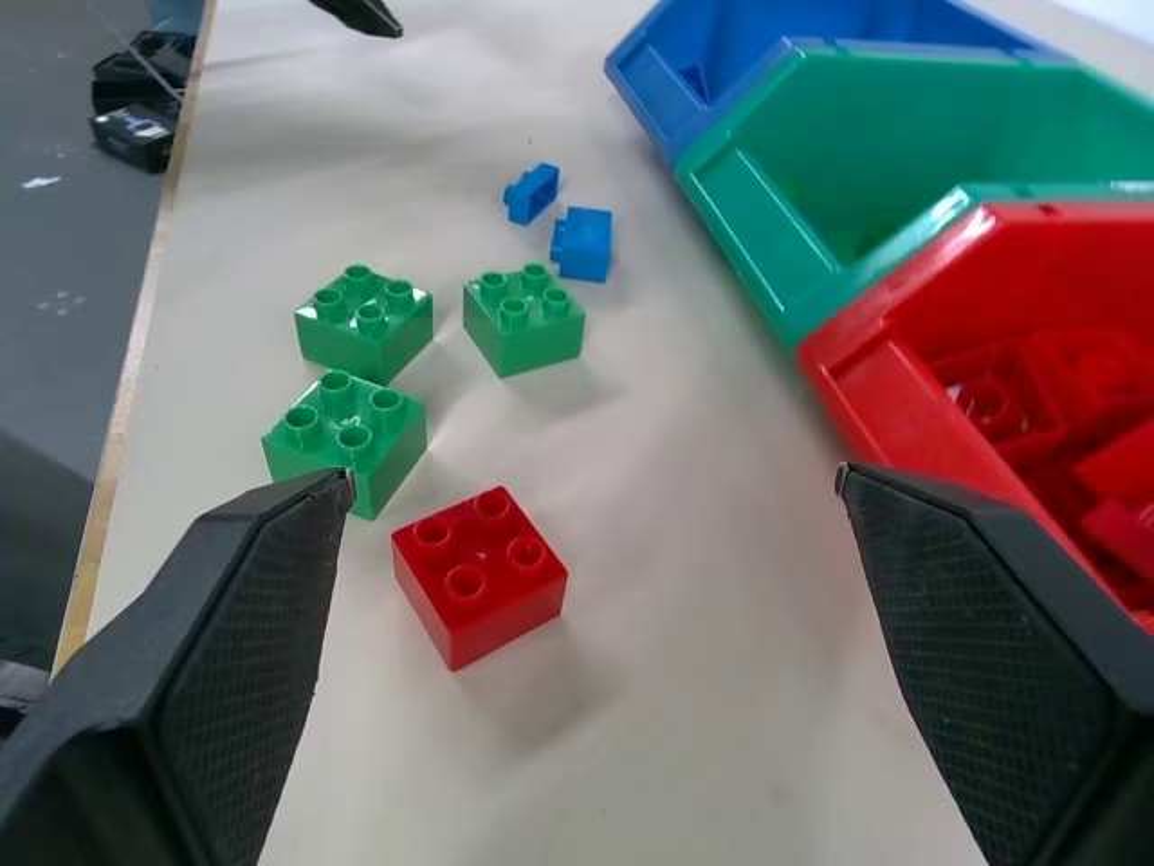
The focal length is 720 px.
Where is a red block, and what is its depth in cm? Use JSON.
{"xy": [482, 578], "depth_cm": 16.5}
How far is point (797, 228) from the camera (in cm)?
24.2
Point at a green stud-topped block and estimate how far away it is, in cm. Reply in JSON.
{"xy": [350, 423], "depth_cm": 19.6}
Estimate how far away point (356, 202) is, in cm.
31.3
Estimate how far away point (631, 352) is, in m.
0.260
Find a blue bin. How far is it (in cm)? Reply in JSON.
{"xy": [695, 55], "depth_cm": 37.4}
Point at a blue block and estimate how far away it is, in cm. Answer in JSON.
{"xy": [583, 235], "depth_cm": 28.5}
